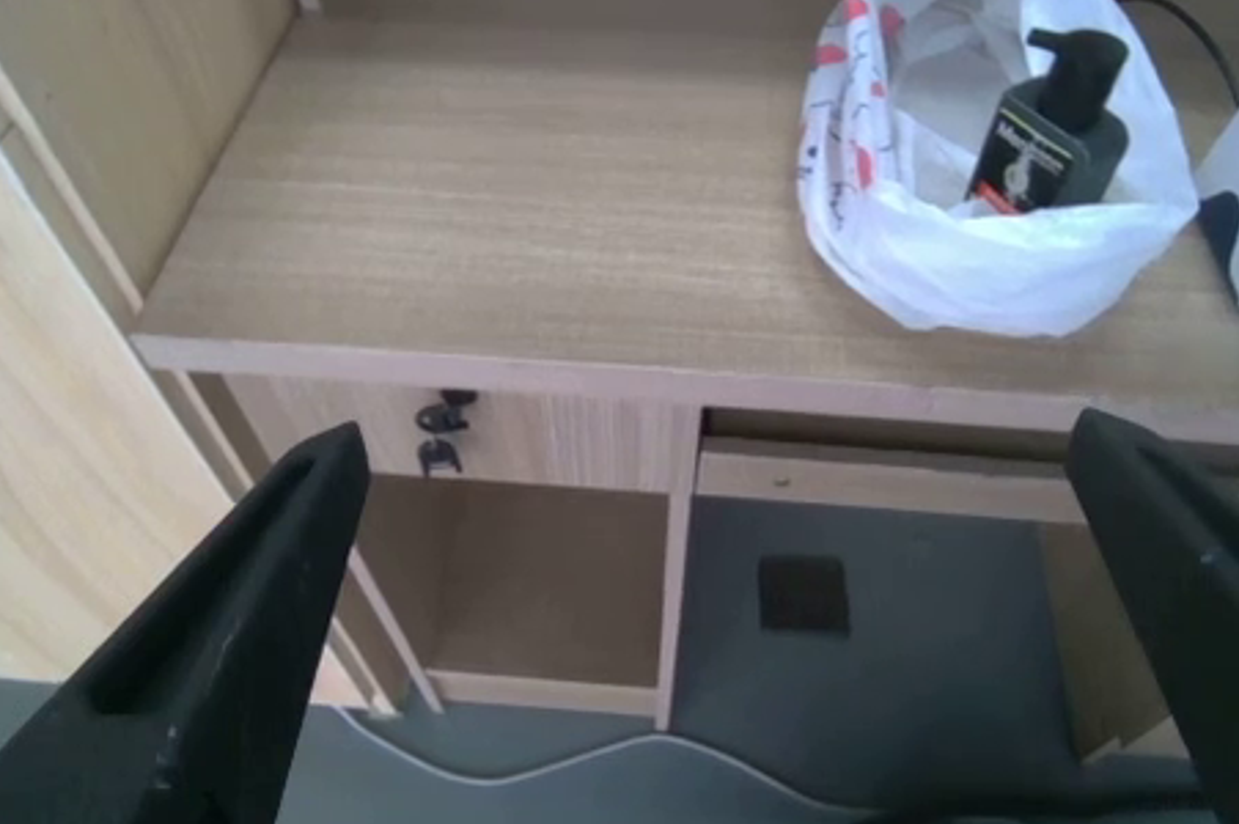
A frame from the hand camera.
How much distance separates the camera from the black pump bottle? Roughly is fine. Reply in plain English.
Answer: Its depth is about 44 centimeters.
